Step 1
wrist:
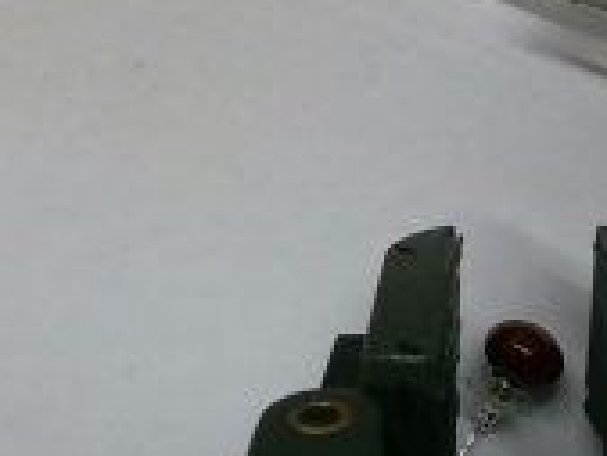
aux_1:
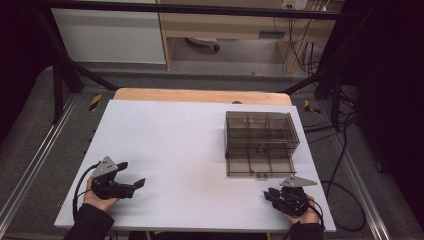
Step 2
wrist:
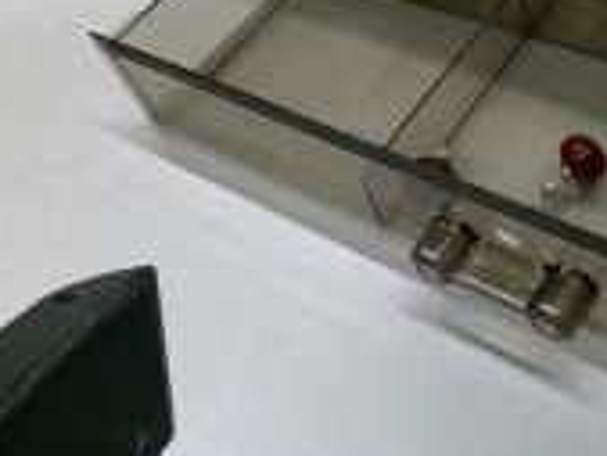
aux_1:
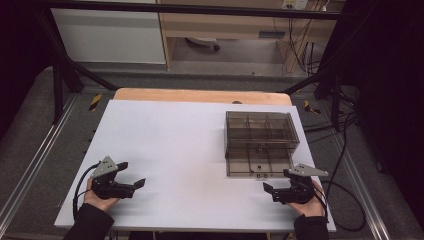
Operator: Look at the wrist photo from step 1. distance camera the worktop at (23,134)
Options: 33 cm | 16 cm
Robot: 16 cm
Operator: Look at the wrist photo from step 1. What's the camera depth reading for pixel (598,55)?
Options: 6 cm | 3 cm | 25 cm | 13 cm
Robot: 13 cm
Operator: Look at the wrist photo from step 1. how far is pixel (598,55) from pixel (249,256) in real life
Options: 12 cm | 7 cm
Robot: 7 cm
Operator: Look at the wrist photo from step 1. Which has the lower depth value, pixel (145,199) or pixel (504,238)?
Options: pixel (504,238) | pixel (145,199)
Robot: pixel (504,238)
